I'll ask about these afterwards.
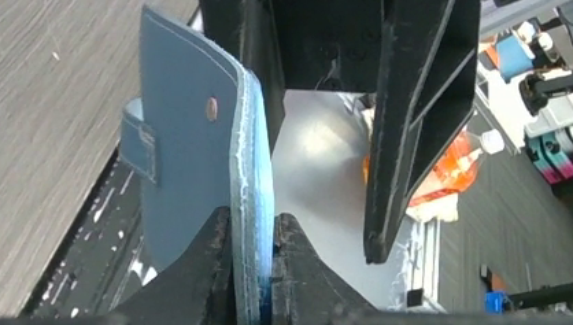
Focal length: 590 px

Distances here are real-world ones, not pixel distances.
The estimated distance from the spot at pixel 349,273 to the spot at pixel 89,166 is 40.5 centimetres.
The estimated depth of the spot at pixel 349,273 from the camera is 80.9 centimetres.
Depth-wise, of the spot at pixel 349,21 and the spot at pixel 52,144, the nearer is the spot at pixel 349,21.
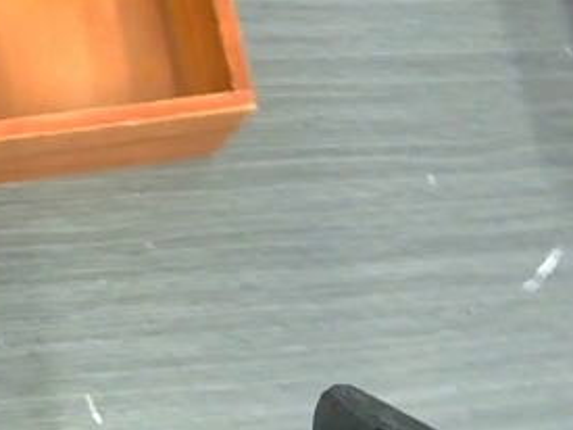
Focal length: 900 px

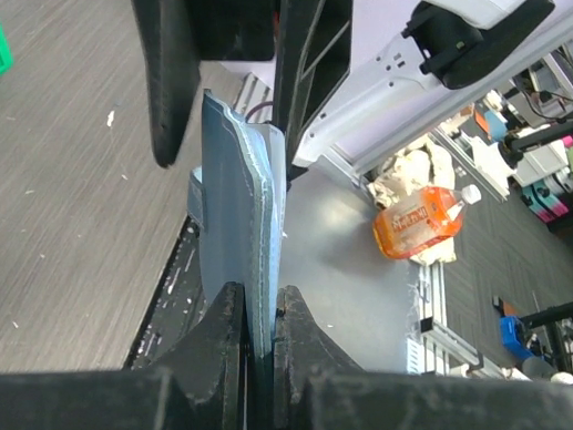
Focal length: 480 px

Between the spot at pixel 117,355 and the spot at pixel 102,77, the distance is 38.8 centimetres.
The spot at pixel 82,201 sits 55.3 centimetres from the camera.
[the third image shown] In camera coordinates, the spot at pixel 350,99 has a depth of 57.1 centimetres.
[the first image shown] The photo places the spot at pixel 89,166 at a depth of 53.9 centimetres.
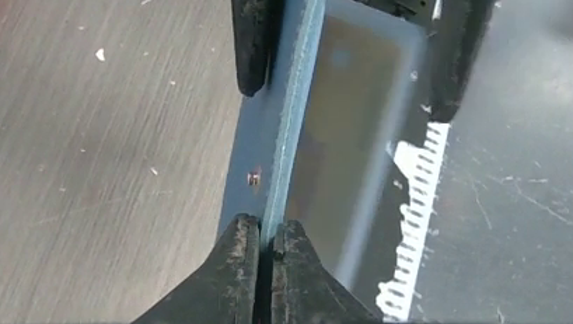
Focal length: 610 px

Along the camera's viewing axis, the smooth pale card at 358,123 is 17.0 centimetres out.
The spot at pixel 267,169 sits 13.8 centimetres from the camera.
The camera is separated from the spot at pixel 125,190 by 47.6 centimetres.
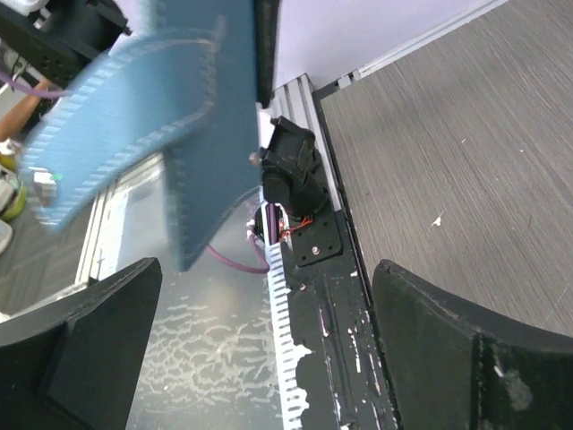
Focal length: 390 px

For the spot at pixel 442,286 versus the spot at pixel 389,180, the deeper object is the spot at pixel 389,180.
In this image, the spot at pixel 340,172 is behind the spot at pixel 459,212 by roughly 12.4 centimetres.
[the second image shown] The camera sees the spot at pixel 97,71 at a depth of 33.6 centimetres.
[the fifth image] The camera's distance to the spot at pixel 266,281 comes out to 55.4 centimetres.
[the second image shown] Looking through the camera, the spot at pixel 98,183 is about 32.9 centimetres away.
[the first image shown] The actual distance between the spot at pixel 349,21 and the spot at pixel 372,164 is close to 6.2 centimetres.
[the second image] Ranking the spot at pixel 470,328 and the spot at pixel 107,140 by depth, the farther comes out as the spot at pixel 470,328.
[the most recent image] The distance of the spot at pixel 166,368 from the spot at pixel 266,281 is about 19.9 centimetres.
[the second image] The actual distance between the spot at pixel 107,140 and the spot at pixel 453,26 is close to 16.7 centimetres.
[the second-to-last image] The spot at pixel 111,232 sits 46.5 centimetres from the camera.
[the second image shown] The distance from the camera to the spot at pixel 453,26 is 40.1 centimetres.
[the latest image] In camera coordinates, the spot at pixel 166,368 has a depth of 56.0 centimetres.
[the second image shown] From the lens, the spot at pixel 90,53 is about 33.7 centimetres away.
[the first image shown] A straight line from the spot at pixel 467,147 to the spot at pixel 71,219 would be 56.4 centimetres long.
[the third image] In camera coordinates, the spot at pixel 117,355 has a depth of 49.7 centimetres.
